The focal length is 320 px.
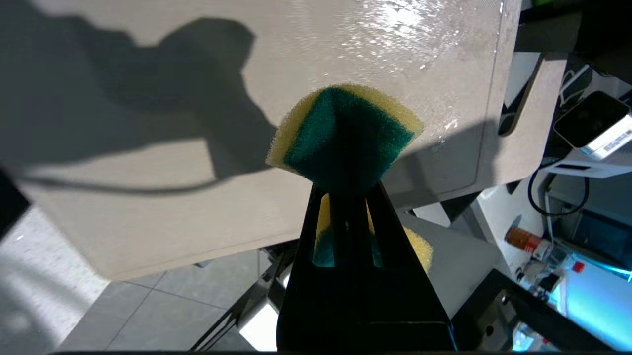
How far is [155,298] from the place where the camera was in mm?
1386

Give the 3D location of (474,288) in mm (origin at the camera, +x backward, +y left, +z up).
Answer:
(-252, -124, -84)

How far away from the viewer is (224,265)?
1511 mm

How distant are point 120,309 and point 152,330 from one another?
0.193 meters

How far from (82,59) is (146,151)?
2.28 inches

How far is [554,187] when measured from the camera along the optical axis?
32.38 inches

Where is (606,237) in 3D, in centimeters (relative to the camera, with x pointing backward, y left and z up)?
(-84.9, -77.4, -14.9)

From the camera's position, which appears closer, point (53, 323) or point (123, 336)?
point (53, 323)

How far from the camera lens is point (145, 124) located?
0.628 ft

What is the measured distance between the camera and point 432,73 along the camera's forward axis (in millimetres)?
232

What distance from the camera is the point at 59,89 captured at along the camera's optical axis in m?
0.171

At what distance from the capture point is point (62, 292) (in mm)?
313

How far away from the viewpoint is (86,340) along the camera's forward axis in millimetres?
1272

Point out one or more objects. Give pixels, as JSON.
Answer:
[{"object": "folded sponge", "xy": [341, 133]}]

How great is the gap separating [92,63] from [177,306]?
4.997 ft

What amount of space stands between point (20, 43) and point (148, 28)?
5.9 centimetres

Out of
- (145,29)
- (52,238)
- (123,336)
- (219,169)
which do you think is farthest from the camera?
(123,336)

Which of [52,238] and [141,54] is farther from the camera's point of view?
[52,238]
